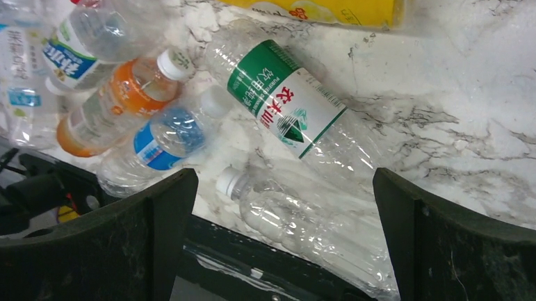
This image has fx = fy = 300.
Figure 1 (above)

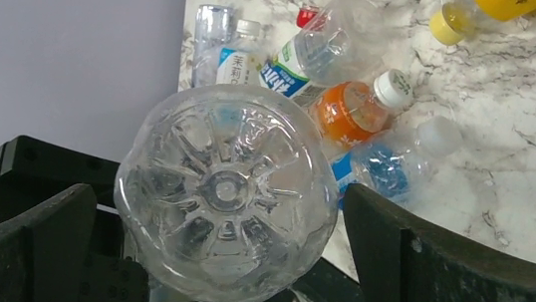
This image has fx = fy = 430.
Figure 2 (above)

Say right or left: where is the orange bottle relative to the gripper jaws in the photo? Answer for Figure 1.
left
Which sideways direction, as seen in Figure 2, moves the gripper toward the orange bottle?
right
